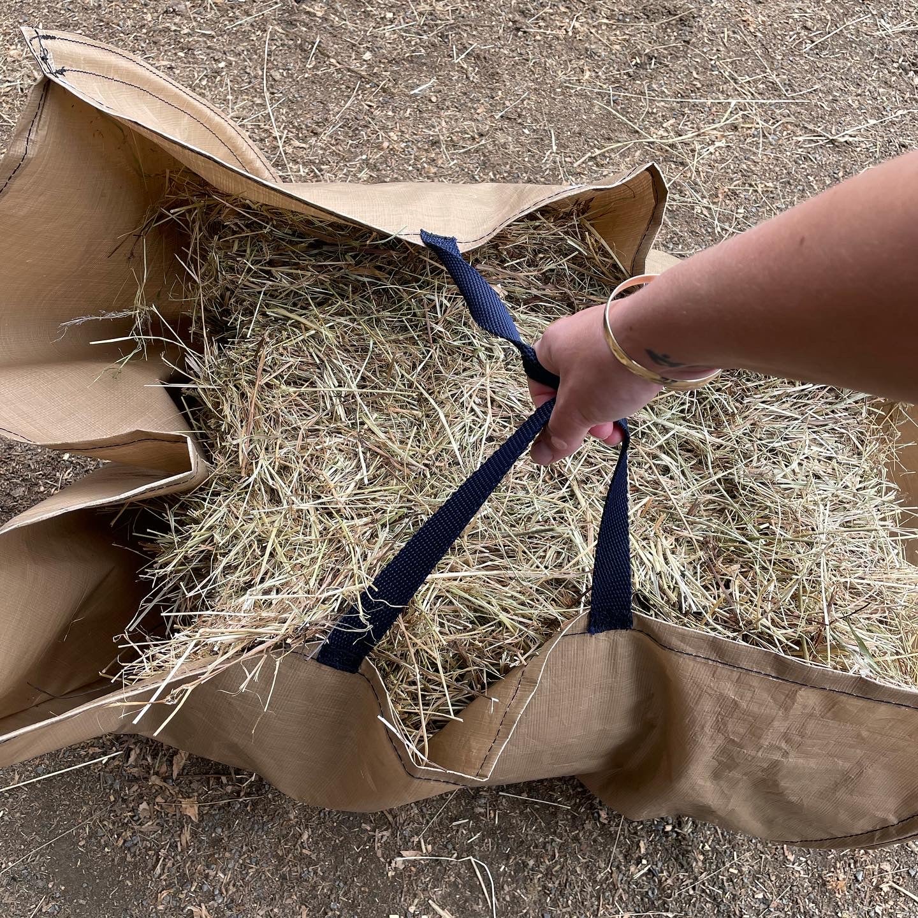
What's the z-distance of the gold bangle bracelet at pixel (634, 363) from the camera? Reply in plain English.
20.7 inches.
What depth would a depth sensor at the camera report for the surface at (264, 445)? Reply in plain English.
Estimated at 27.2 inches.
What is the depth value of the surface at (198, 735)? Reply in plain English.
It's about 25.8 inches away.
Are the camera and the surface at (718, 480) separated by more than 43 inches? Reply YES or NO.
NO
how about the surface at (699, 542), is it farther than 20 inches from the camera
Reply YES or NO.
YES
